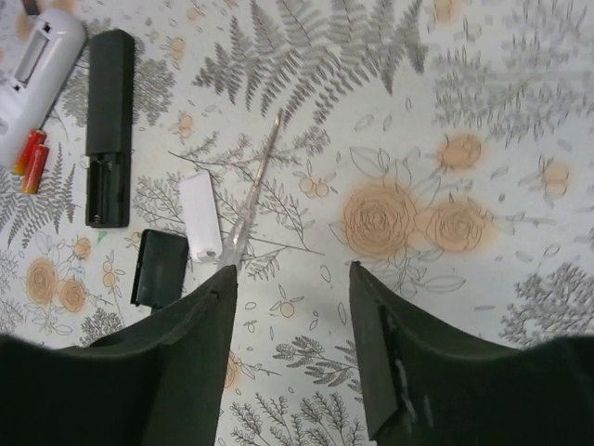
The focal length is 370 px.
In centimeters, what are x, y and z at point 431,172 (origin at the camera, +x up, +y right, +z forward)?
(3.0, 7.2, 19.7)

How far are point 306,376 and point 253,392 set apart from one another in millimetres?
39

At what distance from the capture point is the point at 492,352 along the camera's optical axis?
0.066m

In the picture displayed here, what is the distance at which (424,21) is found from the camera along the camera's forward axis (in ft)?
0.660

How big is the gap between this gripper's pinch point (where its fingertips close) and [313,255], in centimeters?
7.2

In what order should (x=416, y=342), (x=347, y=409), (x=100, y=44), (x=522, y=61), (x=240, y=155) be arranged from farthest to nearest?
(x=100, y=44) > (x=240, y=155) > (x=347, y=409) > (x=522, y=61) > (x=416, y=342)

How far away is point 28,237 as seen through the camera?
1.049ft

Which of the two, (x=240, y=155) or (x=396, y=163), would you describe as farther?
(x=240, y=155)

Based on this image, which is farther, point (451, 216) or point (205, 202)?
point (205, 202)

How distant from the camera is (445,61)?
196mm

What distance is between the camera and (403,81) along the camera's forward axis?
0.670 ft

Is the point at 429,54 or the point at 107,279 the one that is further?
the point at 107,279

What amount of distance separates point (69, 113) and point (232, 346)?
0.241m

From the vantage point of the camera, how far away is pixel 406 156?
0.202 m

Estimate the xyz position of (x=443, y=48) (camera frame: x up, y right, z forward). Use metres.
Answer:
(0.097, 0.079, 0.197)

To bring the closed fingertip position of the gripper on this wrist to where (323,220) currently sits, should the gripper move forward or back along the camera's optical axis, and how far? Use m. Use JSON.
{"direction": "forward", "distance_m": 0.069}

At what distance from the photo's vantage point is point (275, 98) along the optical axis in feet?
0.767

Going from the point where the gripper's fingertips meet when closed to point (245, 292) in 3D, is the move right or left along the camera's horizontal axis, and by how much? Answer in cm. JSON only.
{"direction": "left", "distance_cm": 3.2}

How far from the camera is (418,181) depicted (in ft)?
0.653

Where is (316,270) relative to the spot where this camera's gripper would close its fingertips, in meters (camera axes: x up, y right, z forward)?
(-0.007, 0.013, 0.069)

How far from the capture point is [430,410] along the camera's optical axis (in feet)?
0.199

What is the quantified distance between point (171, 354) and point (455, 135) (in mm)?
181

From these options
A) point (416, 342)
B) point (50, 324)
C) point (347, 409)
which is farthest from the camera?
point (50, 324)

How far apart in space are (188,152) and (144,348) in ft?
0.697

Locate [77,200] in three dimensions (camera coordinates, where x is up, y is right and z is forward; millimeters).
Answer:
(22, -181, 298)

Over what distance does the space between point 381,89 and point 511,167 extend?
8.1cm

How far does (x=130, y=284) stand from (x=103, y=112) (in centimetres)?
13.2
